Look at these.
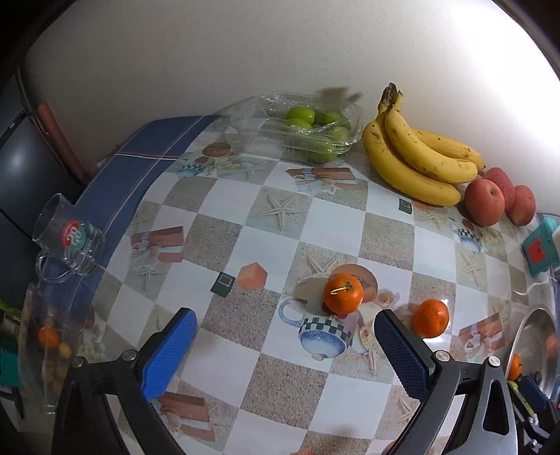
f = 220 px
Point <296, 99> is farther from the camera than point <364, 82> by 0.058 m.
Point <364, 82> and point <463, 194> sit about 0.253 m from each other.
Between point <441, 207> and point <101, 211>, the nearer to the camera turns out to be point <441, 207>.
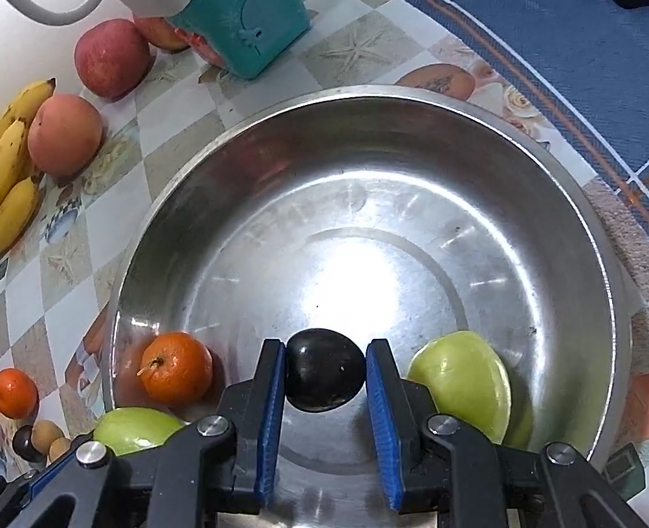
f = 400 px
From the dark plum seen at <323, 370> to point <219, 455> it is 0.050 m.
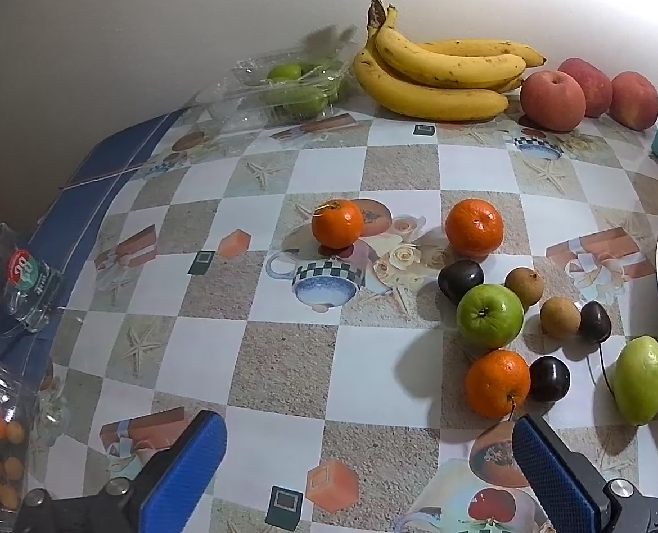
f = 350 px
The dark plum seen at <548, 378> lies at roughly 0.153 m from the camera.
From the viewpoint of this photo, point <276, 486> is 0.169 m away.
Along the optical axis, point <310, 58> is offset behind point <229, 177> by 0.075 m.
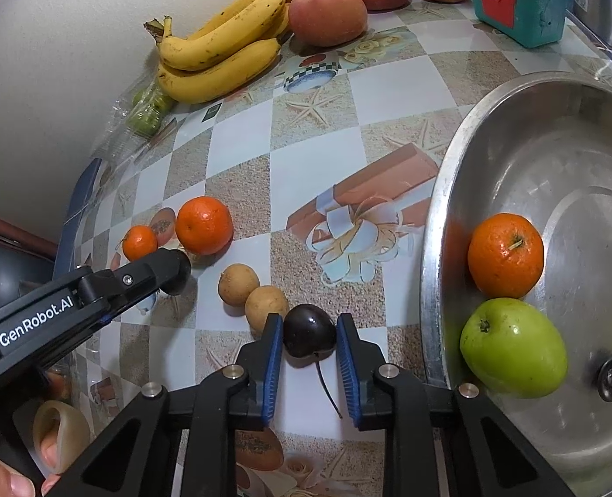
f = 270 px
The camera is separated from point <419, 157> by 0.138 m.
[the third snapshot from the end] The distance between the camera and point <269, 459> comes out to 0.076 m.
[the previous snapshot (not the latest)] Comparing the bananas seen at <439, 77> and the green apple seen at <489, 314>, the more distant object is the bananas.
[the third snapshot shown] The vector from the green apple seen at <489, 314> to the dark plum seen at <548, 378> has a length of 0.053 m.
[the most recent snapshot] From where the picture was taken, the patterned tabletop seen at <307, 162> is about 0.170 m away.
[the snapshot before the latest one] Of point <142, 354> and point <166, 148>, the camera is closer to point <142, 354>.
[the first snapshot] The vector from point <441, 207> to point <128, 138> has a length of 0.715 m.
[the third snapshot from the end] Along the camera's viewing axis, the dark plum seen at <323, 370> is 0.117 m out.
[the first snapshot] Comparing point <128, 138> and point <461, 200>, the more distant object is point <128, 138>.
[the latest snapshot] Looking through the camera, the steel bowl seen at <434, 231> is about 0.095 m away.
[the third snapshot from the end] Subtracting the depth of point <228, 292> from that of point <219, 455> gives -0.132 m.
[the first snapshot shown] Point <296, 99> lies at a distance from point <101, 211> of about 0.414 m.
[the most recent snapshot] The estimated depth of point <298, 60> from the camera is 0.215 m.
